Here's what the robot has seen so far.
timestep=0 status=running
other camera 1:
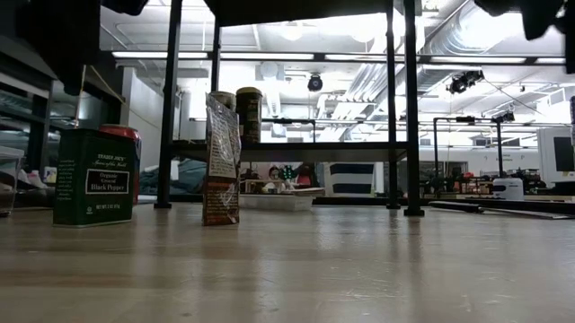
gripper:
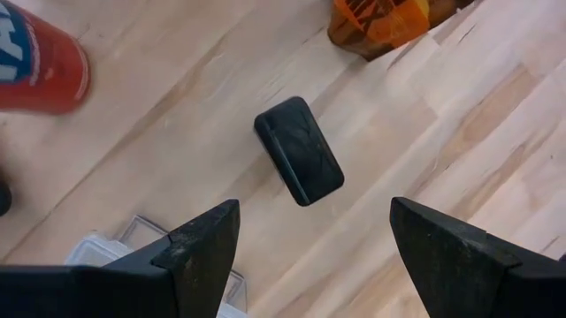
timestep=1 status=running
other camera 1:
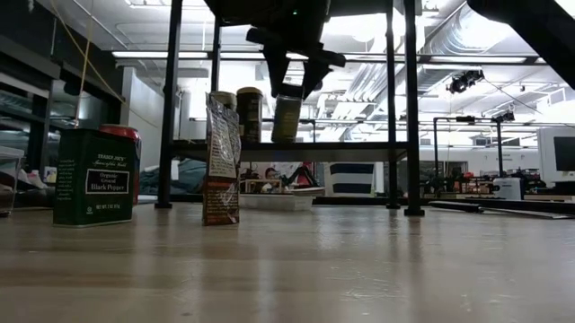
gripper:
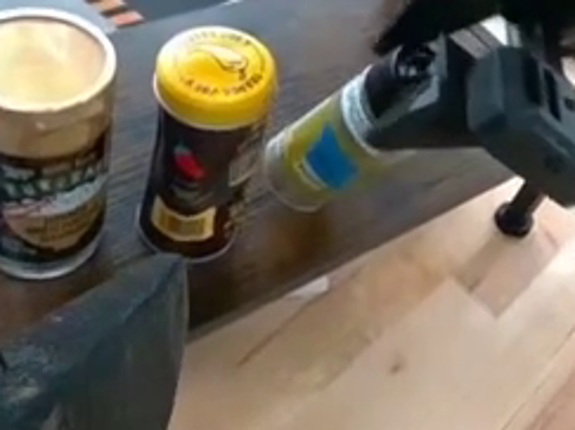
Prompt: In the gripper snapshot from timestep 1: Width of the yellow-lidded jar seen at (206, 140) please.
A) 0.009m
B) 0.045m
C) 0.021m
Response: B) 0.045m

